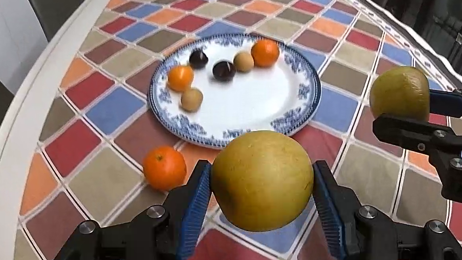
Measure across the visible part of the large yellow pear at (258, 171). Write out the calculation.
True span ≈ 4.3 cm
Opposite edges: (238, 136), (288, 224)
Apparent span = √((288 - 238)² + (224 - 136)²) = 101 px
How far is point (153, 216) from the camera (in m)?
0.07
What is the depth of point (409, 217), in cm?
19.3
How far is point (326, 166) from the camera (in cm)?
10.9
